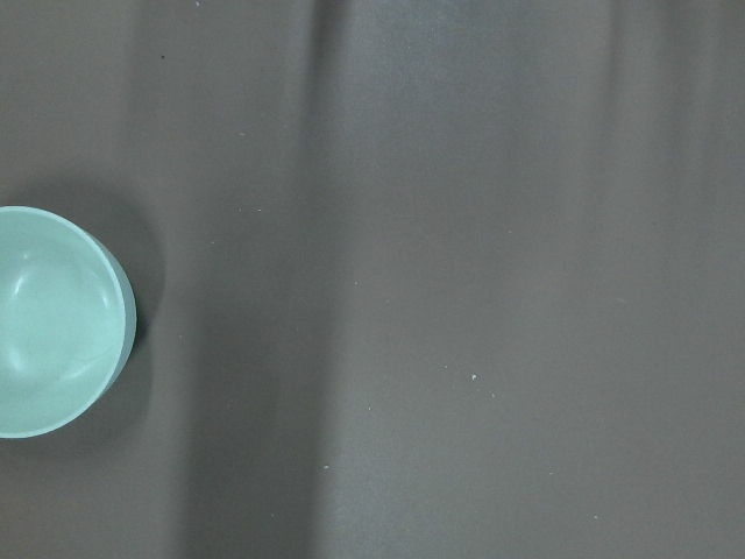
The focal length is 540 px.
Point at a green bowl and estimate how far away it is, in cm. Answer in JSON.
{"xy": [68, 315], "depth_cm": 36.3}
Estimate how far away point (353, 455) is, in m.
0.36
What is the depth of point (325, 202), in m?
0.36
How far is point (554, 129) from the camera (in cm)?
36.1
